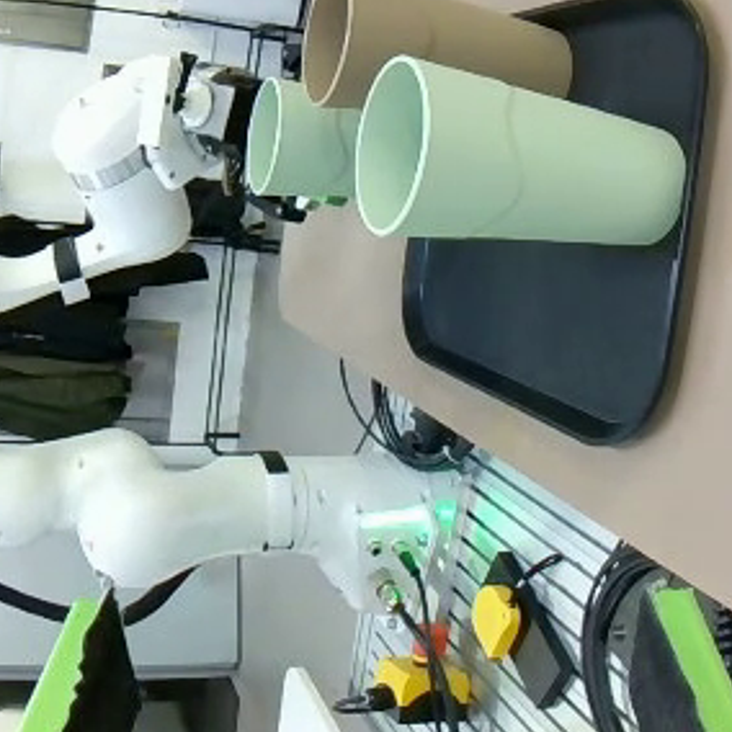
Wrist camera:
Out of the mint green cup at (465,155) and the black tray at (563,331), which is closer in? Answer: The mint green cup
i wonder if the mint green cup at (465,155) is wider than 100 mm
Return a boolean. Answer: False
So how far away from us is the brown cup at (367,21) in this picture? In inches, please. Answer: 20.0 in
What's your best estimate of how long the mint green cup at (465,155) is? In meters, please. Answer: 0.173 m
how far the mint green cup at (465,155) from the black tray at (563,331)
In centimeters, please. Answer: 20.0 cm
